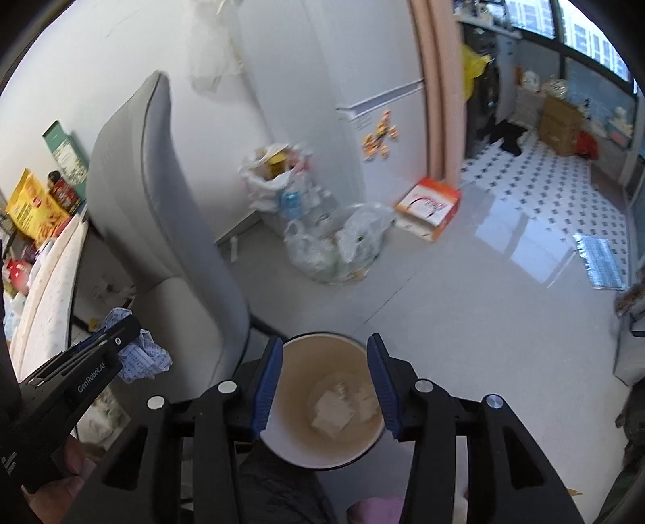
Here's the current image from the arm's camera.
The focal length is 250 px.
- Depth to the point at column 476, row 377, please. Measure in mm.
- About 644 millimeters.
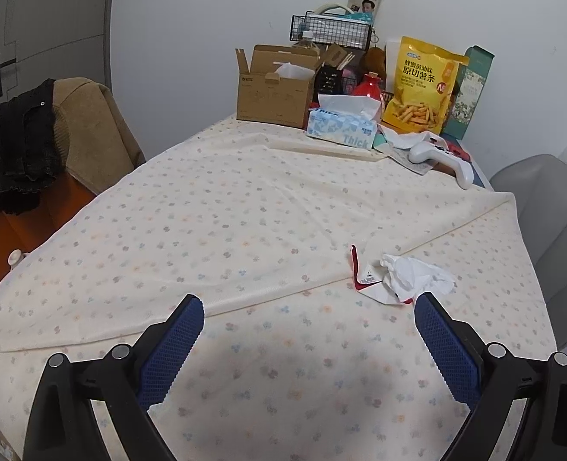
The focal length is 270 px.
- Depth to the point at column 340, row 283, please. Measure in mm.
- About 266 millimeters.
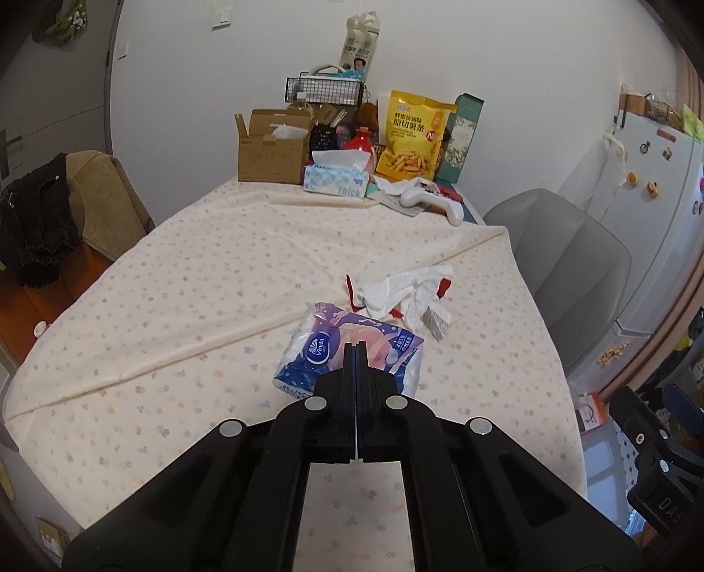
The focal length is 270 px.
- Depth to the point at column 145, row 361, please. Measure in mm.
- About 201 millimeters.
